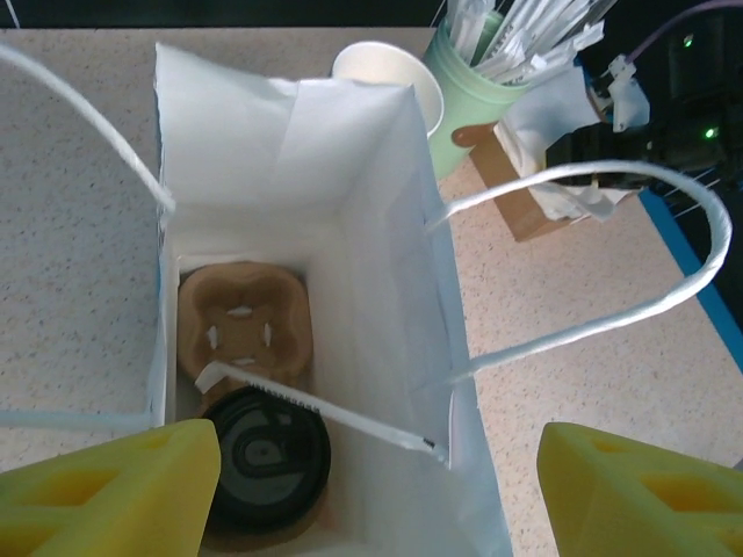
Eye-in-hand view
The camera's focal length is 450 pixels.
Please determine the vector pointing from the gripper's fingertips to the takeout coffee, with components in centimetres along the camera axes (x right, y down, z forward).
[-6.2, 8.4, 17.7]
